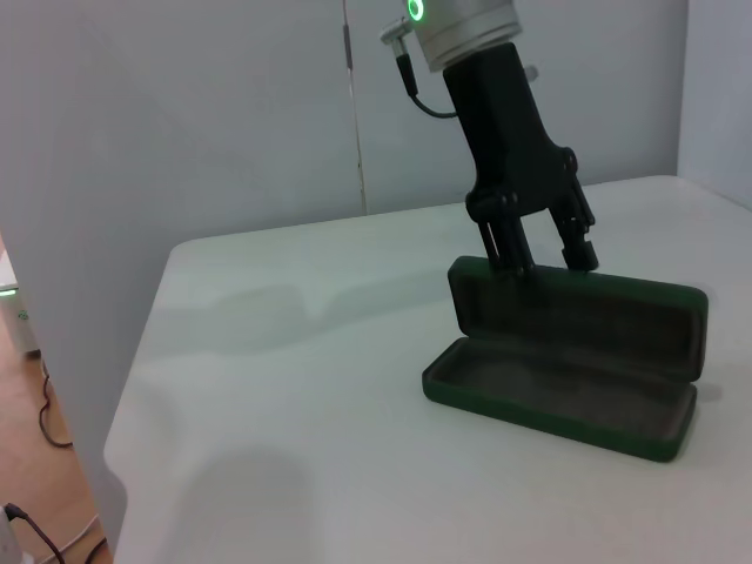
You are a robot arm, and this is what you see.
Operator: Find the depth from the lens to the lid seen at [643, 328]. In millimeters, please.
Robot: about 443 millimeters
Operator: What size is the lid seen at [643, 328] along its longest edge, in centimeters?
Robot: about 16.4 centimeters
